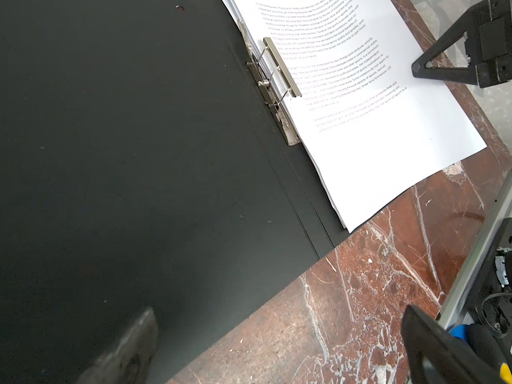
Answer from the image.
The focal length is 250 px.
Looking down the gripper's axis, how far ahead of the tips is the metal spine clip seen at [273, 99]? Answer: Approx. 20.6 cm.
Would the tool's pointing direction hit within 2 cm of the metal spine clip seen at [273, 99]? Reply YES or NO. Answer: NO
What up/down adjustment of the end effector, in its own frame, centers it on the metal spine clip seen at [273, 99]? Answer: Up 3.9 cm.
